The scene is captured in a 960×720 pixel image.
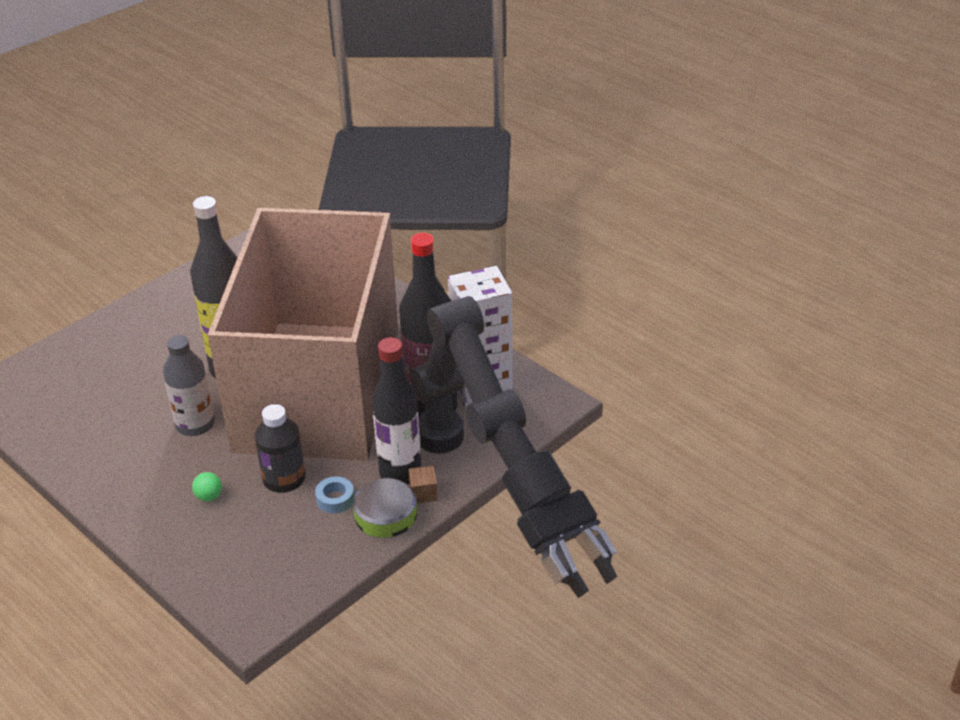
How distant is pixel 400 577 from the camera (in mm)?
2939

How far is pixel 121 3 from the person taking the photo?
16.437ft

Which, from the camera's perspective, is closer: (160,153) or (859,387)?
(859,387)

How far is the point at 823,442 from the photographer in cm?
322.6

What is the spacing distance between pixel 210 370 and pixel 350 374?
0.343 meters

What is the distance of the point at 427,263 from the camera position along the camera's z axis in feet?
6.103

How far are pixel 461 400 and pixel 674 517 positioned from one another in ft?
3.746

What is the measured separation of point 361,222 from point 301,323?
229 millimetres

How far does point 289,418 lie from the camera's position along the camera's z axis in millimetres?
1920

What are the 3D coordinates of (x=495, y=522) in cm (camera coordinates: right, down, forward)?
(3.4, 36.1, 305.5)

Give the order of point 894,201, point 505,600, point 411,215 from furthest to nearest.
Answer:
point 894,201 > point 411,215 > point 505,600

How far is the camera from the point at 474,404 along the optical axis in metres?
1.688

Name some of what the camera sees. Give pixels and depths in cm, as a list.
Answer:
- cube [424, 484]: 187.3 cm
- can [385, 508]: 183.9 cm

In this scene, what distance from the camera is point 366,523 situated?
1.831 m

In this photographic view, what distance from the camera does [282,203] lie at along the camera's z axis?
4036mm

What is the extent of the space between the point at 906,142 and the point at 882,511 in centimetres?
159.1

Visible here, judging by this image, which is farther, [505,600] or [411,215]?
[411,215]

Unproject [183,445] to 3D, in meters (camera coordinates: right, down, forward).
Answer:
(-0.429, 0.124, 1.991)
